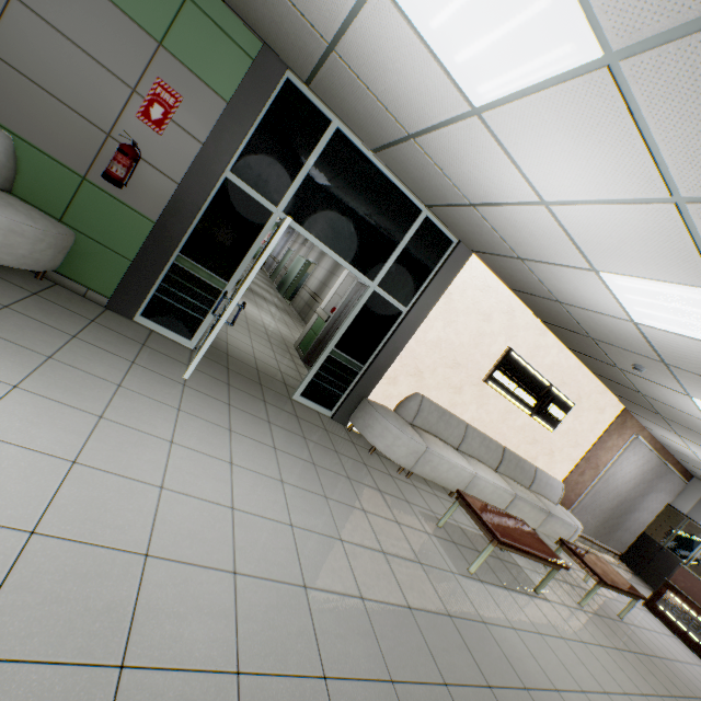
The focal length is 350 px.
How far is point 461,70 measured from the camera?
2281 mm

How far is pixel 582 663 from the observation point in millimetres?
3648

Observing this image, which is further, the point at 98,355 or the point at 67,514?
the point at 98,355

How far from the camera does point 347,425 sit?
18.4 feet

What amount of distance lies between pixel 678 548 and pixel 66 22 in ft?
50.5

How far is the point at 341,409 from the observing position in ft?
17.9

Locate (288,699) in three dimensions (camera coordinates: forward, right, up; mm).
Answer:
(1625, -287, -1617)

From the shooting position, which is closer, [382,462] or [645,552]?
[382,462]

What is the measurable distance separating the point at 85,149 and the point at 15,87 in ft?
2.10

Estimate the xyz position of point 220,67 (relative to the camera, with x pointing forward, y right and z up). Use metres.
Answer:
(3.58, -1.33, 2.90)

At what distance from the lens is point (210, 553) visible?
2041 mm

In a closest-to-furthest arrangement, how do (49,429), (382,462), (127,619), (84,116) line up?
(127,619) → (49,429) → (84,116) → (382,462)

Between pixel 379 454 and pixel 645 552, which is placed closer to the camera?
pixel 379 454

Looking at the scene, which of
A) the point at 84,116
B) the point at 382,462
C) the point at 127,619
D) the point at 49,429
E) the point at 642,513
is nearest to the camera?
the point at 127,619

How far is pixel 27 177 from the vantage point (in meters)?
3.41

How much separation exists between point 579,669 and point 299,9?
6.51 m

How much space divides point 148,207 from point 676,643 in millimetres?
11171

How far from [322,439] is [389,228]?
2971 millimetres

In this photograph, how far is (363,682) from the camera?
1.93 metres

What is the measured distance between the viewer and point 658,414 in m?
6.69

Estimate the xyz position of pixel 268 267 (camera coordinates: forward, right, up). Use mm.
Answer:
(23047, -5366, 5438)

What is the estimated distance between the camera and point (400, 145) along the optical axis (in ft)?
12.1

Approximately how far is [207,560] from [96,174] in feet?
12.5
